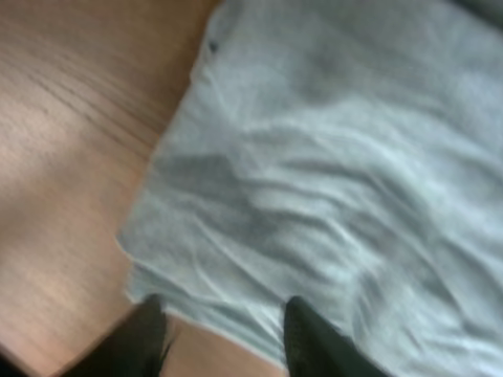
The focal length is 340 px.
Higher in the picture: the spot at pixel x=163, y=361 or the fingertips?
The fingertips.

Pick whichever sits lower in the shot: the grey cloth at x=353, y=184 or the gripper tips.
The gripper tips.

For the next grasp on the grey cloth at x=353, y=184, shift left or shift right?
Right.

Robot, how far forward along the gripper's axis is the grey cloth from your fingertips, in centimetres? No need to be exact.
9 centimeters.

